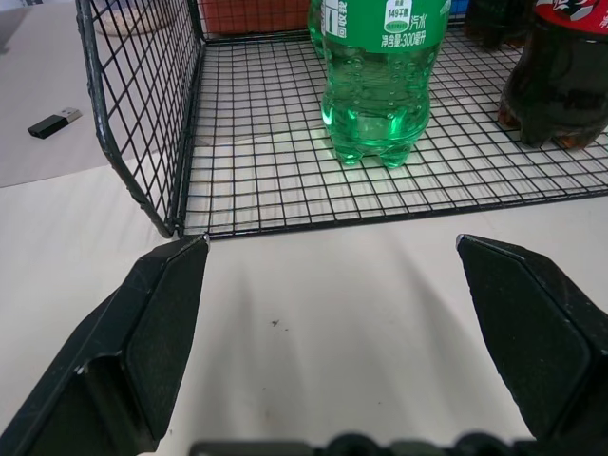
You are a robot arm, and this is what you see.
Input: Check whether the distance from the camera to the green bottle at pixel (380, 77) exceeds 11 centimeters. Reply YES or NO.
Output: YES
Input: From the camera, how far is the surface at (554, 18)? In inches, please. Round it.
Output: 7 inches
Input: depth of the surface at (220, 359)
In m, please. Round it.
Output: 0.14 meters
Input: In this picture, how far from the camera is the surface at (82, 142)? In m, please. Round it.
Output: 0.25 meters
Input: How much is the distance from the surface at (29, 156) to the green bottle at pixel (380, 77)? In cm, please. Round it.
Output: 22 centimeters
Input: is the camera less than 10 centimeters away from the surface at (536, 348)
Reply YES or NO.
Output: YES
